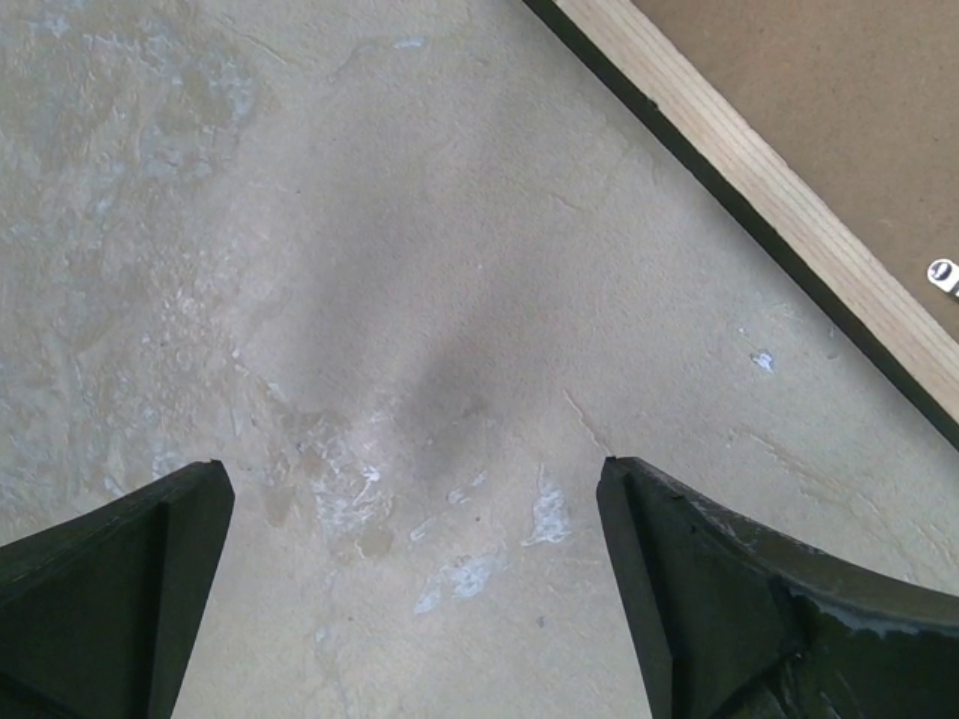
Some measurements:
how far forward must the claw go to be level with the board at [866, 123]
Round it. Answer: Depth-wise, along the approach, the board lies in front of the fingers by 10 cm.
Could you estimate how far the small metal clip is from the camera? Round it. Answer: The small metal clip appears at a camera distance of 19 cm.
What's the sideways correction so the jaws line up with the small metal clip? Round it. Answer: The lateral shift required before the jaws line up with the small metal clip is 16 cm right.
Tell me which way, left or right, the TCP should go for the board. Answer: From the hand's current position, the board is to the right.
